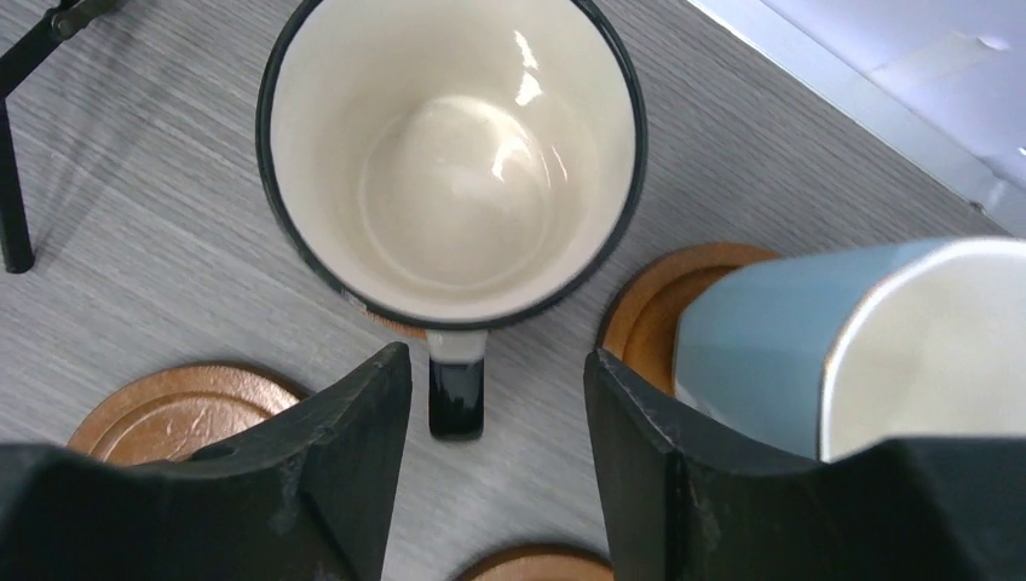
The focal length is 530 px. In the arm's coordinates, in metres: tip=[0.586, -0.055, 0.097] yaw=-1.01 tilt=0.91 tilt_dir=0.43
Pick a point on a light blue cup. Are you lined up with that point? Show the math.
Light blue cup: at (771, 327)
Spot straight below the gripper: (470, 344)
Gap right in the picture ≈ 0.072 m
Gap up in the picture ≈ 0.009 m
Picture right, in the arm's axes = (cos(yaw), sin(yaw)) = (cos(-1.01), sin(-1.01)) = (0.532, -0.847)
Picture up, in the arm's axes = (-sin(yaw), cos(yaw)) = (0.847, 0.532)
Move = gap right × picture right + gap up × picture up = 0.072 × (0.532, -0.847) + 0.009 × (0.847, 0.532) = (0.046, -0.056) m
Target = tip + move = (0.586, -0.055) + (0.046, -0.056) = (0.632, -0.111) m
Distance to move = √(0.046² + (-0.056)²) = 0.072 m
Lined up (within 0.02 m)? 0.072 ≥ 0.02, so no
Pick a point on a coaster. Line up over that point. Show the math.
Coaster: at (674, 279)
Spot straight below the gripper: (470, 344)
Gap right in the picture ≈ 0.085 m
Gap up in the picture ≈ 0.027 m
Picture right, in the arm's axes = (cos(yaw), sin(yaw)) = (cos(-1.01), sin(-1.01)) = (0.532, -0.847)
Picture up, in the arm's axes = (-sin(yaw), cos(yaw)) = (0.847, 0.532)
Move = gap right × picture right + gap up × picture up = 0.085 × (0.532, -0.847) + 0.027 × (0.847, 0.532) = (0.068, -0.058) m
Target = tip + move = (0.586, -0.055) + (0.068, -0.058) = (0.654, -0.113) m
Distance to move = √(0.068² + (-0.058)²) = 0.089 m
Lined up before moving (within 0.02 m)? 0.089 ≥ 0.02, so no
